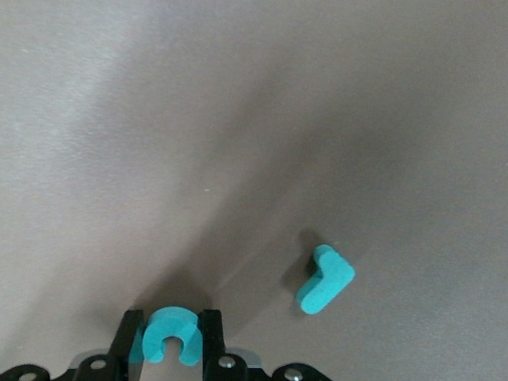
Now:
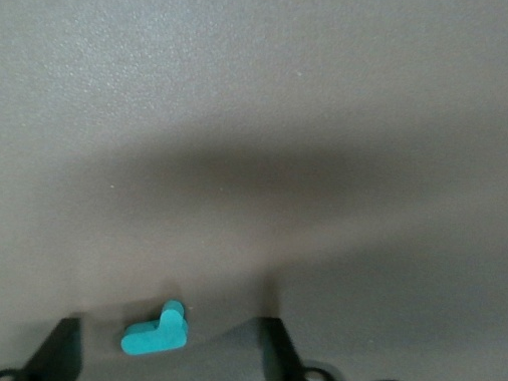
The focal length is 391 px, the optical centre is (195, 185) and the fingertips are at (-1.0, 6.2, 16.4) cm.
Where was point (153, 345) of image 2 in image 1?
[329, 293]
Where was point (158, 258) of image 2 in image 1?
[287, 216]
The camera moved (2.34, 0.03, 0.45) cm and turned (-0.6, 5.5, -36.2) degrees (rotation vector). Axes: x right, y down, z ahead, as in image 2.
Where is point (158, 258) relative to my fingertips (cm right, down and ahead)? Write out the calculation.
Same point in image 1: (287, 216)
Lens distortion: small
Without the rotation = (287, 216) rotated by (0.6, -5.5, 36.2) degrees = (216, 248)
Parallax in x = 216 − 158 = 58 px
Pixels from centre = 216 − 195 = 21 px
Depth = (focal length × move right − pixels from centre × move ahead) / parallax = (391 × 2.34 − 21 × 0.45) / 58 = (914.94 − 9.45) / 58 = 905.49 / 58 = 15.6 cm
Right of the camera = (x − centre x) × depth / focal length = (158 − 195) × 15.6 / 391 = -1.5 cm
Down from the camera = (y − centre y) × depth / focal length = (258 − 185) × 15.6 / 391 = 2.9 cm
From the fingertips = (right, down, depth) − fingertips = (-1.5, 2.9, 15.6) − (-1.0, 6.2, 16.4) = (-0.5, -3.3, -0.8) cm
Would closing now pinch that exact spot? no
